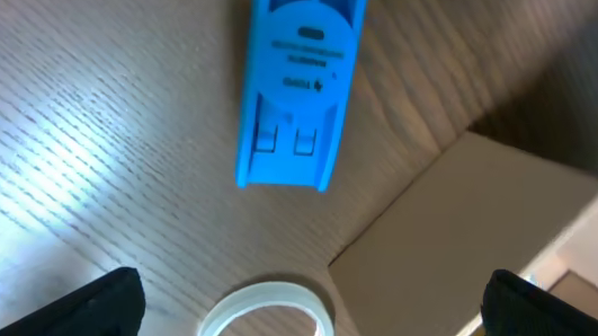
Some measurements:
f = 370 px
camera depth of the point at (409, 293) ... 19.0 cm
camera depth of the point at (177, 56) ... 18.6 cm
camera depth of the point at (322, 164) ... 20.6 cm
camera depth of the point at (499, 211) ... 18.1 cm
camera depth of the point at (7, 297) ... 21.0 cm
camera depth of the point at (359, 319) ... 20.5 cm
